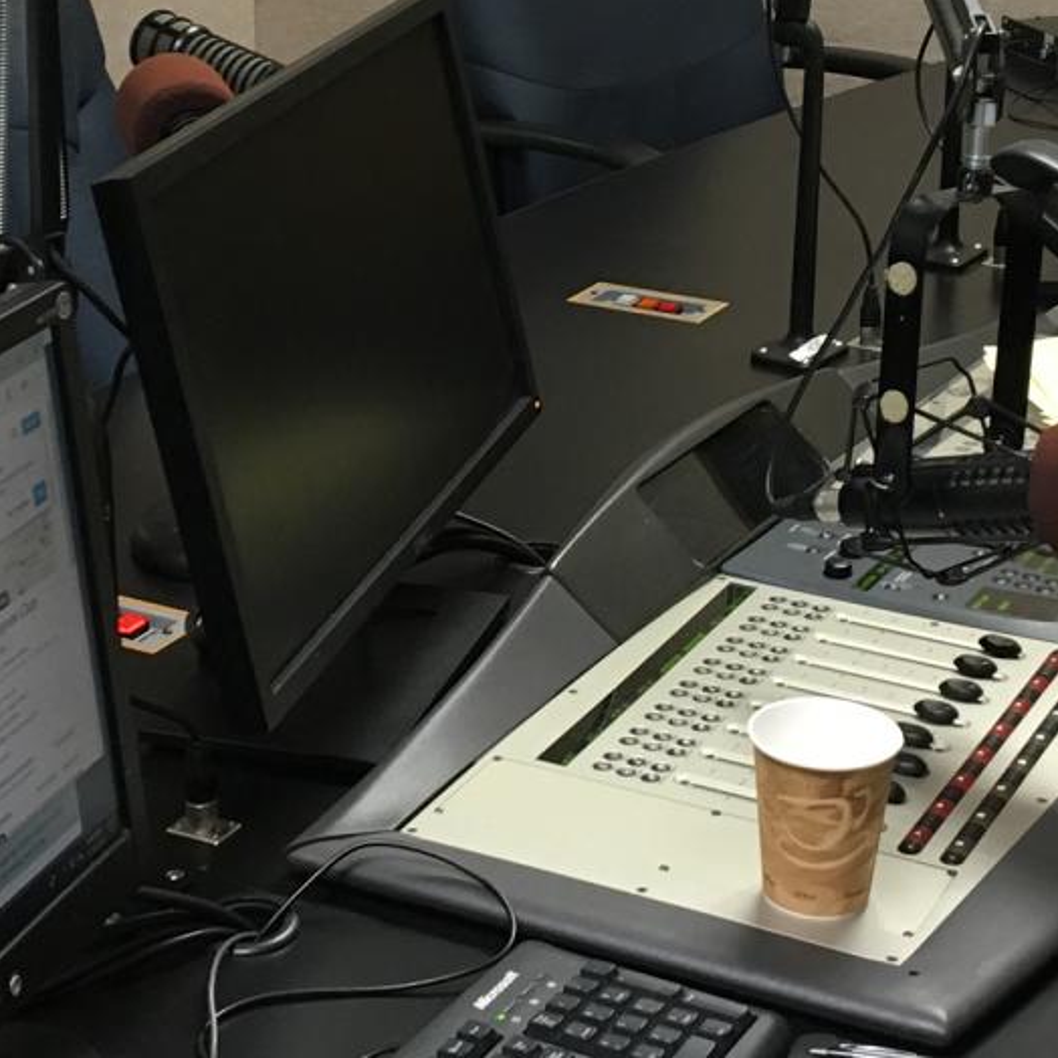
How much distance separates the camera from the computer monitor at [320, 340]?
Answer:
Approximately 2.04 m
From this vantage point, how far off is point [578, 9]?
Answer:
Approximately 3.52 m
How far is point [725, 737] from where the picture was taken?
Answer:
Approximately 2.02 m
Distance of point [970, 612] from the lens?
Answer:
Approximately 2.16 m
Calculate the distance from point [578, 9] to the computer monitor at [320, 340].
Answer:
Approximately 1.53 m
